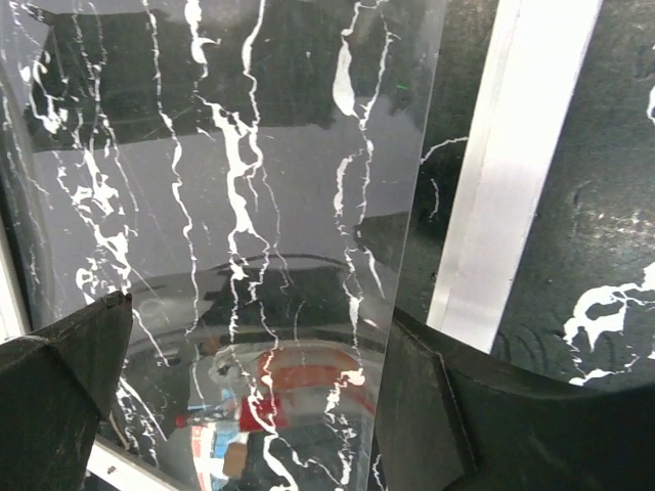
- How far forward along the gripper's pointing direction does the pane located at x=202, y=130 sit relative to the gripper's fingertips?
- About 0.097 meters, forward only.
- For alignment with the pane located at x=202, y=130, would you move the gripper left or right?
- My answer: left.
